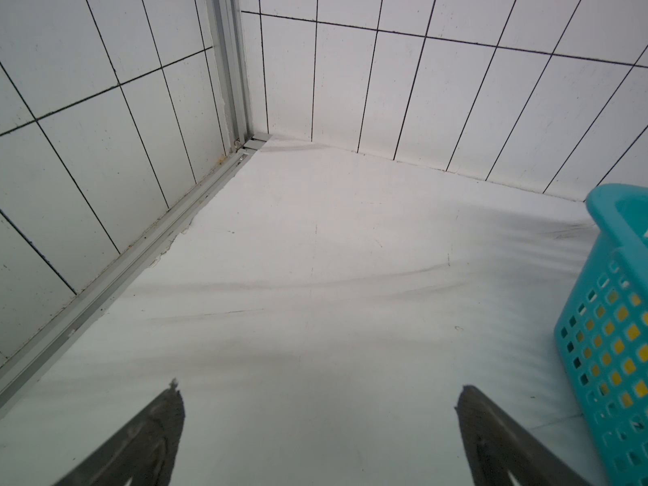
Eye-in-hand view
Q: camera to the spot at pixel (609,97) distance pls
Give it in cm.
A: Approximately 31.6 centimeters.
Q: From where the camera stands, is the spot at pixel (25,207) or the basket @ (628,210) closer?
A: The basket @ (628,210) is nearer.
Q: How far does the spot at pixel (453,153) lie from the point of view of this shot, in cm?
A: About 39.6 centimeters from the camera.
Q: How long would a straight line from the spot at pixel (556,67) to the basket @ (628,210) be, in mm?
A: Looks like 227 millimeters.
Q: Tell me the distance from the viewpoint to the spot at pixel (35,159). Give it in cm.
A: Estimated at 20.9 centimeters.
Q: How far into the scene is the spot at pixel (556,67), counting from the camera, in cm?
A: It's roughly 31.3 centimeters from the lens.
